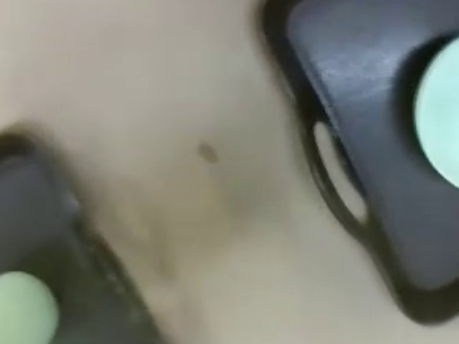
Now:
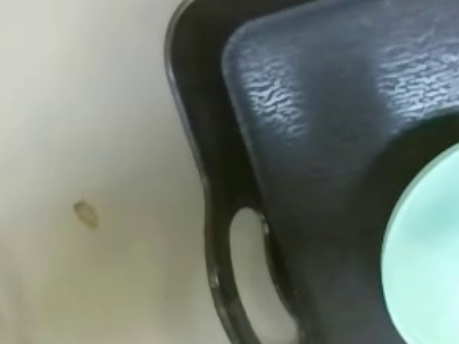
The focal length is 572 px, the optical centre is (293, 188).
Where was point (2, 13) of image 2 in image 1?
[127, 22]
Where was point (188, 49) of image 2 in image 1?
[263, 26]
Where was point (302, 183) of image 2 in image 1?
[349, 102]
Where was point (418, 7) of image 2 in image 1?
out of view
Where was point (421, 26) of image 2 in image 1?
out of view
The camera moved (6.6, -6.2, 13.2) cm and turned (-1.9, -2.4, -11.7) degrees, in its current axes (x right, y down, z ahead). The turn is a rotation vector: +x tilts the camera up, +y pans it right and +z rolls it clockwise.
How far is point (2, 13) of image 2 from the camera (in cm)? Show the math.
In image 1: (127, 22)
Lens distortion: too large to triangulate
Estimated depth ≈ 24.0 cm
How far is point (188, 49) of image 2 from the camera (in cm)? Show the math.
In image 1: (263, 26)
Lens distortion: small
With the camera's turn undone = (263, 26) rotated by (1.9, 2.4, 11.7) degrees = (322, 5)
Shift in x = 322 - 188 = 134 px
Pixels from centre = 322 - 293 = 29 px
Depth = (focal length * move right - pixels from centre * move ahead) / shift = (572 * 6.6 - 29 * 13.2) / 134 = (3775.2 - 382.8) / 134 = 3392.4 / 134 = 25.3 cm
